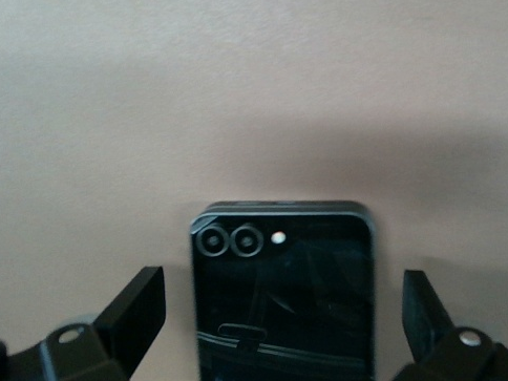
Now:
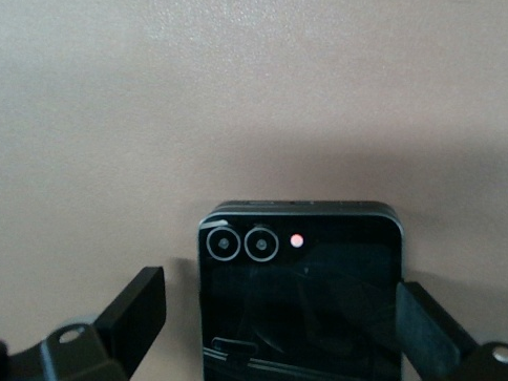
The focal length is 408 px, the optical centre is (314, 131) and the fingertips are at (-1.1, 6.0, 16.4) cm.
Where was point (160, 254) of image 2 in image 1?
[157, 250]
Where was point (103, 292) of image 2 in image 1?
[104, 289]
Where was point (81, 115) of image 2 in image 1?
[80, 112]
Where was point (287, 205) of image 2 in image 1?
[269, 205]
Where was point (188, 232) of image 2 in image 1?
[183, 228]
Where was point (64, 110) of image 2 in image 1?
[64, 107]
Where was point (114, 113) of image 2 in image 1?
[114, 109]
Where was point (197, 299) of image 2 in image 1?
[193, 290]
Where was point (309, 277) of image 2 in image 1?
[290, 269]
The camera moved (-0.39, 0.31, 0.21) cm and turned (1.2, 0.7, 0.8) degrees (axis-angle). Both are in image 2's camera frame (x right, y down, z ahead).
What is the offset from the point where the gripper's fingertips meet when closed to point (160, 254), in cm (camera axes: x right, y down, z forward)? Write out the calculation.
Match in image 1: (157, 250)
Lens distortion: small
With the camera's turn undone = (157, 250) rotated by (-1.2, -0.7, -0.8) degrees = (152, 262)
Disparity in x = 152 − 160 = -8 px, too small to triangulate
Depth ≈ 15.7 cm
Right of the camera = (x − centre x) × depth / focal length = (160 − 314) × 15.7 / 408 = -5.9 cm
Down from the camera = (y − centre y) × depth / focal length = (254 − 131) × 15.7 / 408 = 4.7 cm
Offset = (right, down, depth) − fingertips = (-5.9, 4.7, 15.7) − (-1.1, 6.0, 16.4) = (-4.8, -1.3, -0.7) cm
Would the fingertips close on that exact spot? maybe
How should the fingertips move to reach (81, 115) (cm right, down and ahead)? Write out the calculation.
Match in image 1: (80, 112)
Lens distortion: small
With the camera's turn undone = (80, 112) rotated by (-1.2, -0.7, -0.8) degrees = (73, 124)
Disparity in y = 124 − 115 = 9 px, too small to triangulate
Depth ≈ 15.5 cm
Right of the camera = (x − centre x) × depth / focal length = (81 − 314) × 15.5 / 408 = -8.9 cm
Down from the camera = (y − centre y) × depth / focal length = (115 − 131) × 15.5 / 408 = -0.6 cm
Offset = (right, down, depth) − fingertips = (-8.9, -0.6, 15.5) − (-1.1, 6.0, 16.4) = (-7.8, -6.6, -0.9) cm
Would the fingertips close on that exact spot? no
